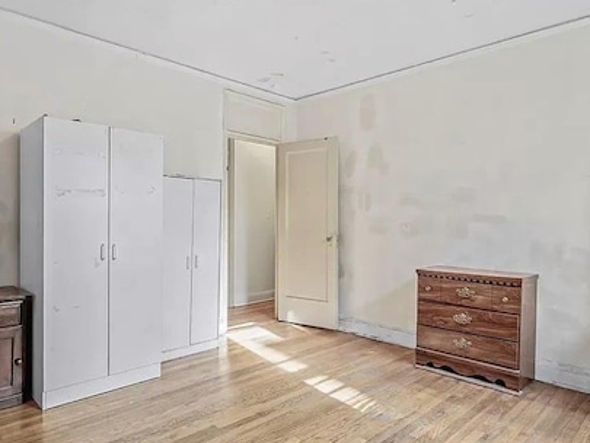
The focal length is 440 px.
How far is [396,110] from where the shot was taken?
4465 millimetres

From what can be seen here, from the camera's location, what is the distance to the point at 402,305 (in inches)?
172

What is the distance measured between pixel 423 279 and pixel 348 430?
1.59m

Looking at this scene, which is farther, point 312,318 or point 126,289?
point 312,318

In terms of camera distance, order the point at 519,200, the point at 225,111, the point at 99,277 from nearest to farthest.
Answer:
1. the point at 99,277
2. the point at 519,200
3. the point at 225,111

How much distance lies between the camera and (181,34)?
3594 millimetres

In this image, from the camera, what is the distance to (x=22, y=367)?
2846mm

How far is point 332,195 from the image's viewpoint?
16.0ft

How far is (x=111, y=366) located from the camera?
3.09 meters

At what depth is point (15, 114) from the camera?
3.21m

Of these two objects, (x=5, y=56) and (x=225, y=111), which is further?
(x=225, y=111)

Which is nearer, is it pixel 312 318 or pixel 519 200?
pixel 519 200

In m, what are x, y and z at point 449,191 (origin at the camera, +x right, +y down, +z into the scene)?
(1.42, -0.27, 4.06)

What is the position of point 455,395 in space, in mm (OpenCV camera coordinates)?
(1149, 1254, 3093)

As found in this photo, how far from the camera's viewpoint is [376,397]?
3.04 meters

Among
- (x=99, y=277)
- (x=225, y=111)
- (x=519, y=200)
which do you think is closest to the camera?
(x=99, y=277)

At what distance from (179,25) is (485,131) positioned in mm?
2681

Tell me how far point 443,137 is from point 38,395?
3.86m

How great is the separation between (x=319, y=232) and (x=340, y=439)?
9.03 feet

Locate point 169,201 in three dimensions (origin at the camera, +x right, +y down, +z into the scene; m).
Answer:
(-1.10, -0.17, 3.80)

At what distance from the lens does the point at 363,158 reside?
4.76 meters

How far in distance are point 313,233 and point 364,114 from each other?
1421 millimetres

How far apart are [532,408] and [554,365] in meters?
0.64
